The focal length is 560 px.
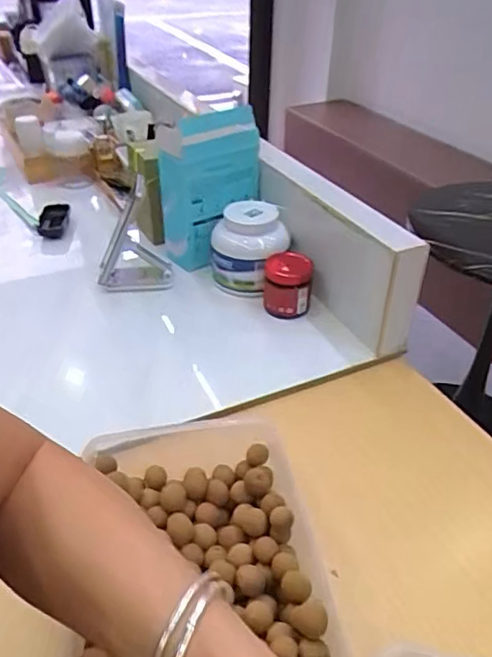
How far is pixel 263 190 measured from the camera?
851mm

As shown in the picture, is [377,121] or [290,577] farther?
[377,121]

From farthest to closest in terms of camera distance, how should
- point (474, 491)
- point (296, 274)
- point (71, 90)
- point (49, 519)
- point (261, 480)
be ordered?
point (71, 90) > point (296, 274) > point (474, 491) > point (261, 480) > point (49, 519)

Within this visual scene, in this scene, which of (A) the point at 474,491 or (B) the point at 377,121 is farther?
(B) the point at 377,121

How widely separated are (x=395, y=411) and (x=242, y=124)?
47.4 centimetres

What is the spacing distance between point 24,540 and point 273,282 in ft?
1.772

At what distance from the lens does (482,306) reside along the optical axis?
1.300 m

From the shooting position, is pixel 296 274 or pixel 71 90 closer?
pixel 296 274

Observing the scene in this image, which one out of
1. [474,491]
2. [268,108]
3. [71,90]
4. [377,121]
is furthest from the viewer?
[268,108]

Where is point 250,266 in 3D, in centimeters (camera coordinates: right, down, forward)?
(0.7, -9.2, 82.2)

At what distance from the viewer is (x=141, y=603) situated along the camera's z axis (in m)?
0.278

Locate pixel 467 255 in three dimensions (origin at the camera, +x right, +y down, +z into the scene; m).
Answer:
(0.476, -0.157, 1.195)

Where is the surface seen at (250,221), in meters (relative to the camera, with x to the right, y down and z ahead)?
(0.007, -0.159, 0.828)

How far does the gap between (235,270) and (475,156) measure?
1.672 meters

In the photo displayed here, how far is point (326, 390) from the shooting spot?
2.345 ft

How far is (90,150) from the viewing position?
3.802ft

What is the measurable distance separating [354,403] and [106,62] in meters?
1.088

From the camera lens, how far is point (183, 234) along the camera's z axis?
0.887 metres

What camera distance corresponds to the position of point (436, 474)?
63.5cm

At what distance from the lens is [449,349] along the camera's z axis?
1733mm

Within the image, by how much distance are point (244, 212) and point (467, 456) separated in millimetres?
457

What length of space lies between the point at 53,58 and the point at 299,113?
1.191m

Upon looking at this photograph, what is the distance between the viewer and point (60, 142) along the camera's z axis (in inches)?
46.50
